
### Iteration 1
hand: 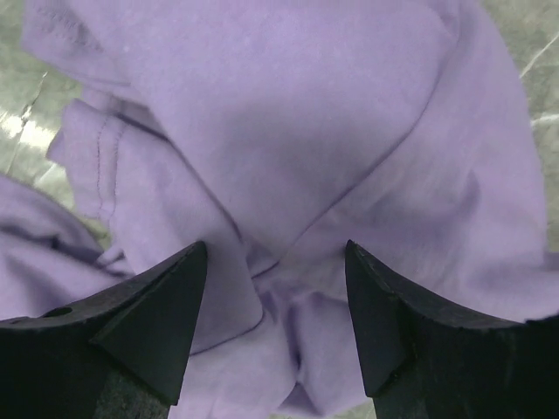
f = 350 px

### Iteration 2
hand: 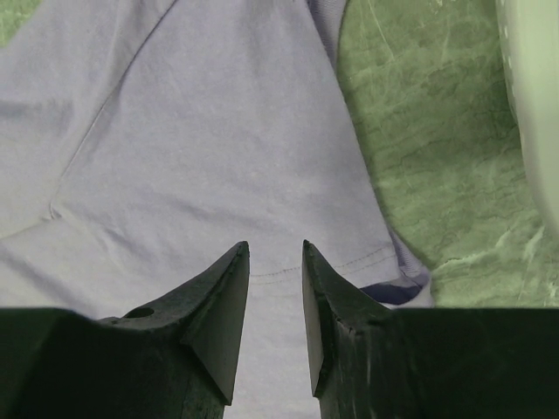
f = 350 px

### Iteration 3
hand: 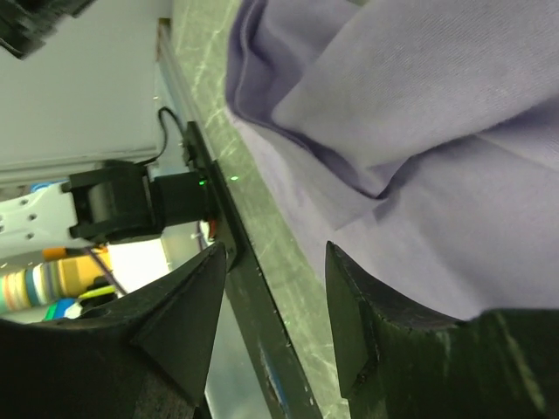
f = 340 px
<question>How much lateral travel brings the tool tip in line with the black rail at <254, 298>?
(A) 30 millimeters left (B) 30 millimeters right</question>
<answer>A</answer>
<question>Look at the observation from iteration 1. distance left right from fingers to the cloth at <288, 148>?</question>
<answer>6 millimeters right</answer>
